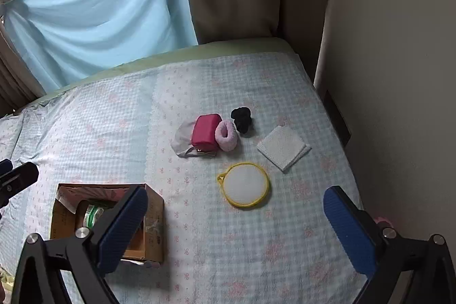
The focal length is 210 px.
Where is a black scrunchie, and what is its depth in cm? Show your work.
Location: (240, 114)
Opposite edges: (237, 108), (248, 129)
Apparent size = √((248 − 237)² + (129 − 108)²) = 24 px
Real size ≈ 6.4 cm
Distance from the camera = focal length × real size ÷ apparent size = 210 × 6.4 ÷ 24 = 56.0 cm
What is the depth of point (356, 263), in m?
0.066
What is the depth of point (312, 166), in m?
0.488
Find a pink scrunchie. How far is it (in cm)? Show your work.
Location: (225, 133)
Opposite edges: (226, 120), (226, 151)
Apparent size = 151 − 120 = 31 px
Real size ≈ 8.0 cm
Distance from the camera = focal length × real size ÷ apparent size = 210 × 8.0 ÷ 31 = 54.2 cm
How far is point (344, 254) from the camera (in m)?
0.348
